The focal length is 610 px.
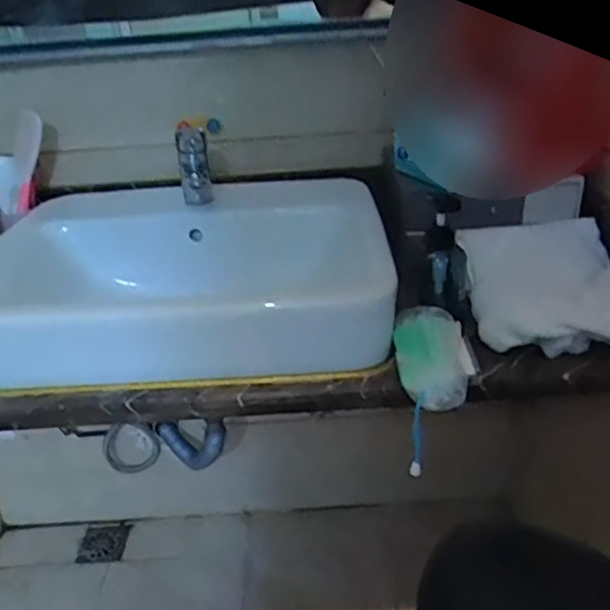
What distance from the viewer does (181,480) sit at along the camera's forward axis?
1428mm

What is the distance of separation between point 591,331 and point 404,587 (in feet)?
2.765

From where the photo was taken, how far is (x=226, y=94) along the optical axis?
3.550 feet

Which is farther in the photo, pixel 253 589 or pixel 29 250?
pixel 253 589

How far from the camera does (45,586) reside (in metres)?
1.269

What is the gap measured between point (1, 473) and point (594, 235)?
127.7 centimetres

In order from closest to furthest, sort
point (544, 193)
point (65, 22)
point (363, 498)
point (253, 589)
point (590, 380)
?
point (590, 380), point (544, 193), point (65, 22), point (253, 589), point (363, 498)

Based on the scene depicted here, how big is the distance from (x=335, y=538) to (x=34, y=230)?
87.6 centimetres

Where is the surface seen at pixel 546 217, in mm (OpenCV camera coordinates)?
(342, -123, 867)

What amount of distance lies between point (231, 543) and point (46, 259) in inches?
27.89

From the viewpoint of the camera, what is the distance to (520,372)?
2.241 ft

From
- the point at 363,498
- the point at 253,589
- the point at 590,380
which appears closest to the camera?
the point at 590,380

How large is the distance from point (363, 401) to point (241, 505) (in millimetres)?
864

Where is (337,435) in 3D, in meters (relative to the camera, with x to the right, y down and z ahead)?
(0.067, 0.270, 1.266)

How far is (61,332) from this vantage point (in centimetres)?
72.4

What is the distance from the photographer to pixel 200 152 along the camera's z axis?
905mm

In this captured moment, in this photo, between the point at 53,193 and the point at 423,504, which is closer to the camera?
the point at 53,193

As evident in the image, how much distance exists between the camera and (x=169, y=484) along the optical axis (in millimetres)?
1437

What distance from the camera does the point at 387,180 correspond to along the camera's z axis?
0.908 m

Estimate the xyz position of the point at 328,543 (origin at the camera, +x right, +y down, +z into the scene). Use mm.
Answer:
(51, 514, 1319)

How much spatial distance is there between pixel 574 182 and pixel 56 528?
1.292 meters

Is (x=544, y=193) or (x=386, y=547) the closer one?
(x=544, y=193)

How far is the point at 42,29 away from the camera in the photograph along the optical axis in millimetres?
997
